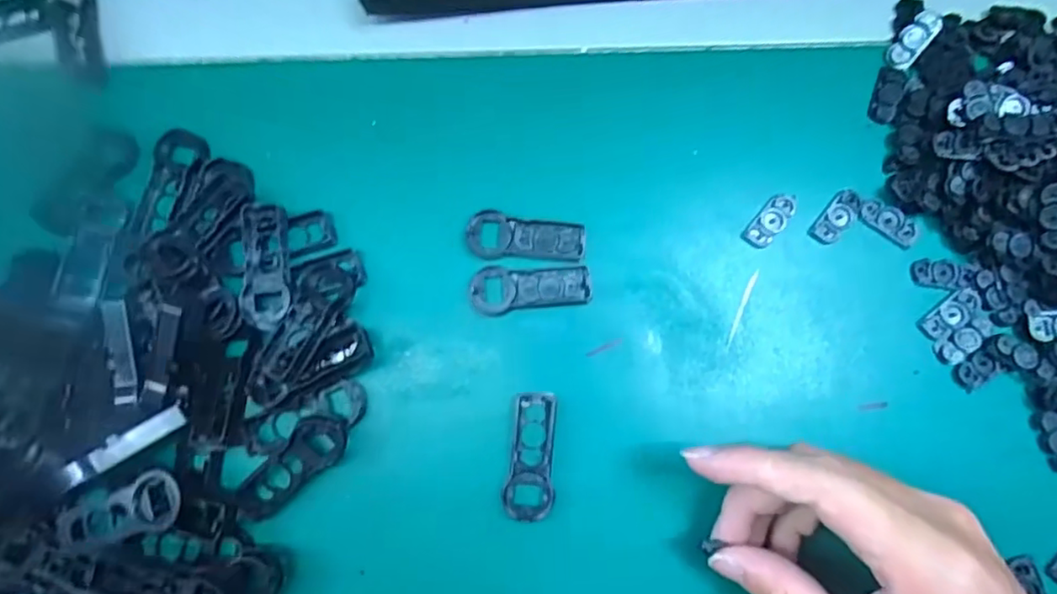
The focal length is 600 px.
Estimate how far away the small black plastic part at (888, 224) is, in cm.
27.9
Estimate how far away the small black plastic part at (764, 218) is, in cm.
28.0
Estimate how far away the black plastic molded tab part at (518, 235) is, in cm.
27.9
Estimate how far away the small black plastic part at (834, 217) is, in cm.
28.0
